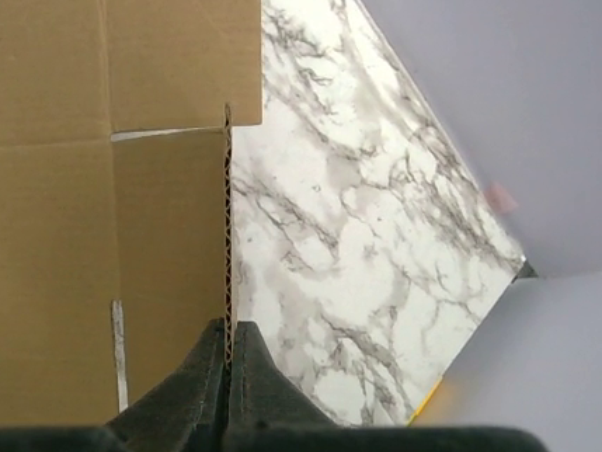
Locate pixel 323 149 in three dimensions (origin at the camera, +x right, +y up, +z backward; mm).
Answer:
(20, 69, -511)

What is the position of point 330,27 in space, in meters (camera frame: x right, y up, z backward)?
(0.027, 0.189, -0.541)

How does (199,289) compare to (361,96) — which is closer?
(199,289)

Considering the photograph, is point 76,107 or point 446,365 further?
point 446,365

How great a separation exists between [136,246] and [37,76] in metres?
0.078

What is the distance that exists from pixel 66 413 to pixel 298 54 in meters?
0.384

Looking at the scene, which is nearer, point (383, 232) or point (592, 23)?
point (592, 23)

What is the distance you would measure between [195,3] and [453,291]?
0.433m

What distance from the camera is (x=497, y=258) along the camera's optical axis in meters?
0.609

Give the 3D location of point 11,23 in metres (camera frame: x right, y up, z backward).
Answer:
(-0.113, 0.079, -0.211)

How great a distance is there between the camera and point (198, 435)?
72mm

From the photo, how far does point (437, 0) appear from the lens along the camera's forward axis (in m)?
0.531

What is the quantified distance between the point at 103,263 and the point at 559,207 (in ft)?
1.611

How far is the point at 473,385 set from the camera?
0.538 metres

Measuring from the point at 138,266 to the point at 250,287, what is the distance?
0.221 meters

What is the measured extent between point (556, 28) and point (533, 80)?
50 millimetres

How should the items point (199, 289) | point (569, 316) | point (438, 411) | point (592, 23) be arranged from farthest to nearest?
point (569, 316) → point (438, 411) → point (592, 23) → point (199, 289)

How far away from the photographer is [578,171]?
0.542 metres

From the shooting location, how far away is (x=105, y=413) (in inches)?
9.00

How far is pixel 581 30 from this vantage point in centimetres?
46.7

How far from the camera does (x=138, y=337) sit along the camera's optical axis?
0.232 m

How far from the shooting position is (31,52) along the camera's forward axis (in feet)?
0.698

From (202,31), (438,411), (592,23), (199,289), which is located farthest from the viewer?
(438,411)
